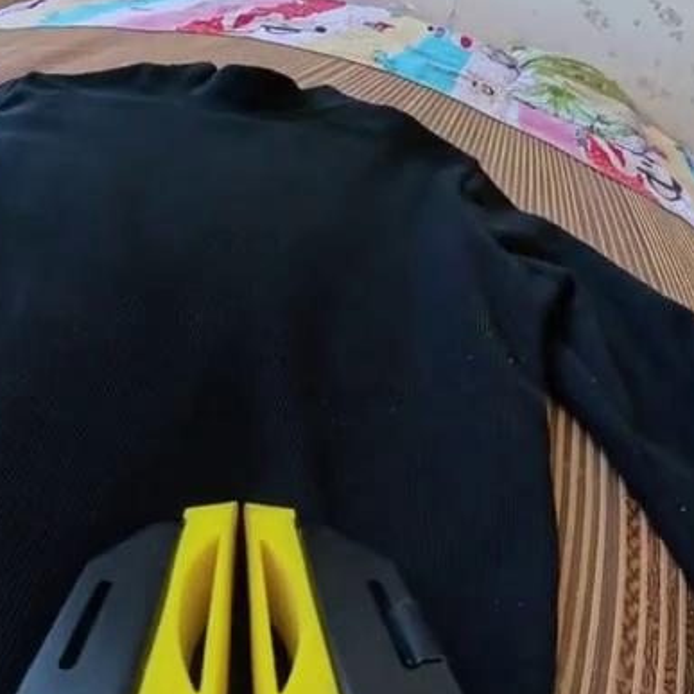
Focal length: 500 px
pixel (641, 266)/pixel (354, 201) closer to camera:
pixel (354, 201)
depth reading for pixel (574, 332):
29.4 cm
camera depth of pixel (642, 610):
18.9 cm
pixel (69, 126) z distance from camera:
31.9 cm
pixel (490, 373) depth from viewpoint:
24.2 cm
